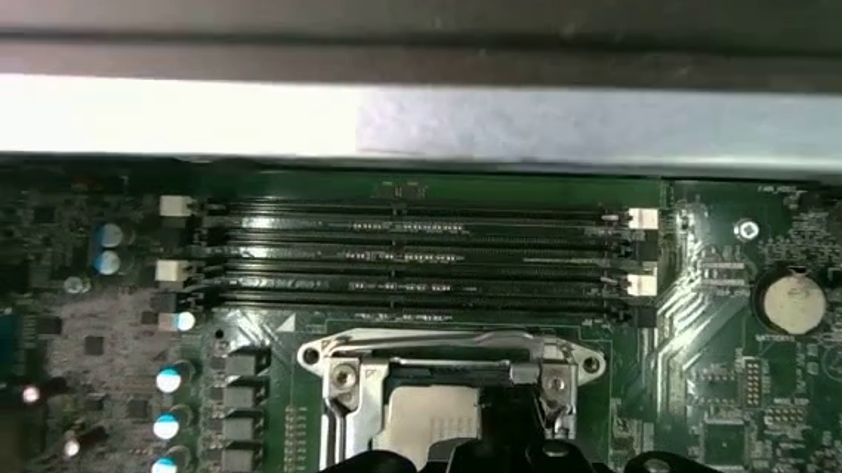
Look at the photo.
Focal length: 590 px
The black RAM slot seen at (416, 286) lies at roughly twenty centimetres from the camera.
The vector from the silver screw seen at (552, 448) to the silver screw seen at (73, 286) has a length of seventeen centimetres.
